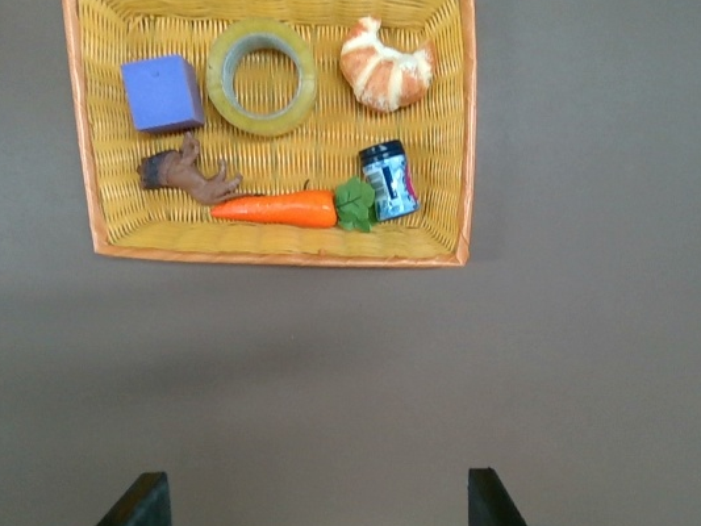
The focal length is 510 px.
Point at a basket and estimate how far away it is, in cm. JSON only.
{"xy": [128, 17], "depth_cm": 53.4}
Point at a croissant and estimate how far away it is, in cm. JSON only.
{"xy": [387, 79], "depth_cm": 51.8}
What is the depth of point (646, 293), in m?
0.61
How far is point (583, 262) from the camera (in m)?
0.60
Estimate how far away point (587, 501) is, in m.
0.67
